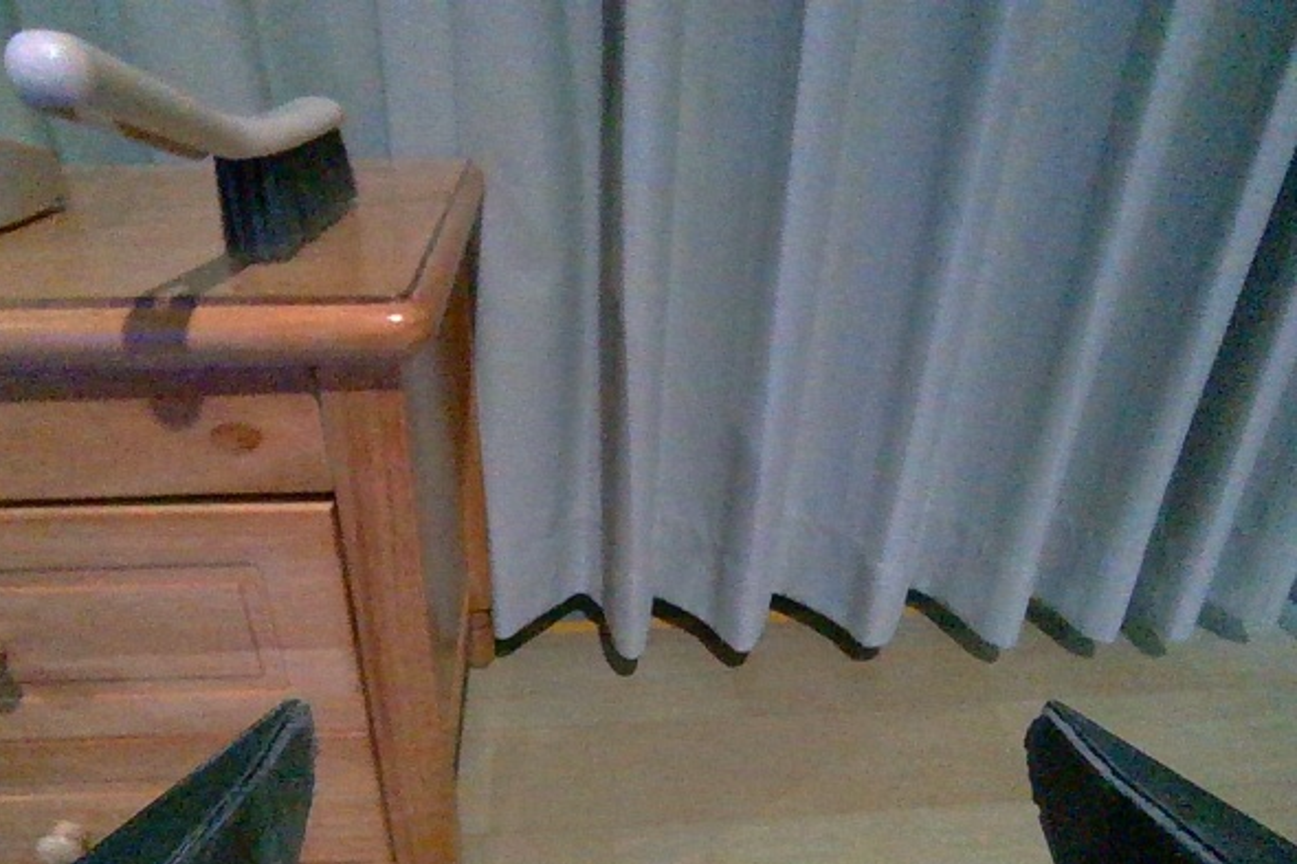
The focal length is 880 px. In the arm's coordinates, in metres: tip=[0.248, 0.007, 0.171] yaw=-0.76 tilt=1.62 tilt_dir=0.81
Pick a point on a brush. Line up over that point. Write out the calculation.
Brush: at (278, 159)
Where the gripper would land: below the image
Gap right in the image ≈ -0.167 m
Gap up in the image ≈ 0.398 m
Image right, in the arm's axes = (cos(yaw), sin(yaw)) = (cos(-0.76), sin(-0.76)) = (0.725, -0.689)
Image up, in the arm's axes = (-sin(yaw), cos(yaw)) = (0.689, 0.725)
Move = gap right × image right + gap up × image up = -0.167 × (0.725, -0.689) + 0.398 × (0.689, 0.725) = (0.153, 0.404) m
Goal = tip + move = (0.248, 0.007) + (0.153, 0.404) = (0.401, 0.411) m
Length of the move = √(0.153² + 0.404²) = 0.432 m
Lined up before moving (within 0.02 m)? 0.432 ≥ 0.02, so no
